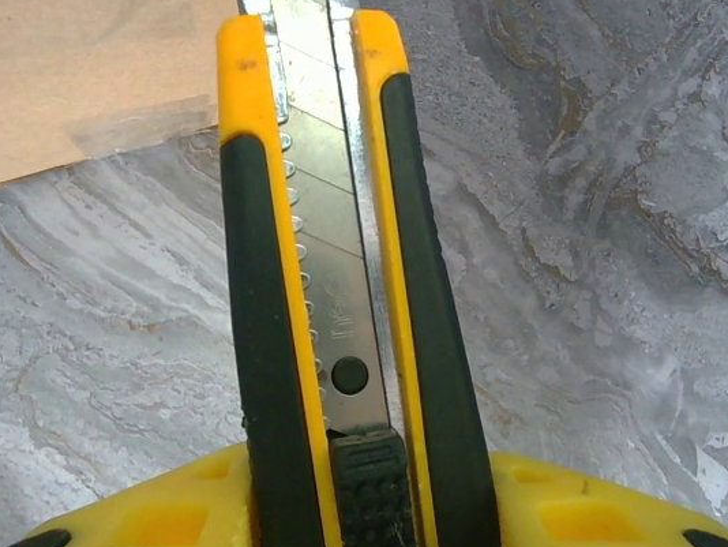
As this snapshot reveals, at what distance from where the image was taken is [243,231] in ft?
0.246

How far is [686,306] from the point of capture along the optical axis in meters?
0.293

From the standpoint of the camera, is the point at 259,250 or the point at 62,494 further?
the point at 62,494

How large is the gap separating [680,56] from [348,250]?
0.983ft

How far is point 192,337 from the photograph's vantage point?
9.38 inches

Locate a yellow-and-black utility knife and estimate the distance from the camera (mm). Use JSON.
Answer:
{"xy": [327, 393], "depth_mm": 81}

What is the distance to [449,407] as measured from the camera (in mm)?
74

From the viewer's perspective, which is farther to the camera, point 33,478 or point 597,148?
point 597,148

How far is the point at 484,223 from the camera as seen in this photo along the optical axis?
0.268 m

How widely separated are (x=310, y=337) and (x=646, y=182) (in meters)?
0.274

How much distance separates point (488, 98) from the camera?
0.268 metres

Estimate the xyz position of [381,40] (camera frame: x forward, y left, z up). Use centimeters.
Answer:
(8.2, -0.3, 3.6)

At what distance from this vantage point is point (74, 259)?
228mm

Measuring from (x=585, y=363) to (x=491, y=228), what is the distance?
89 mm

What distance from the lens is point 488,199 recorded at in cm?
26.8

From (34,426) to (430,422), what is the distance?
0.217 m

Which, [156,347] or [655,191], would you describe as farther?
[655,191]

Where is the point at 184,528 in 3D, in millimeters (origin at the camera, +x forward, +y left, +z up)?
(69, 23, -33)
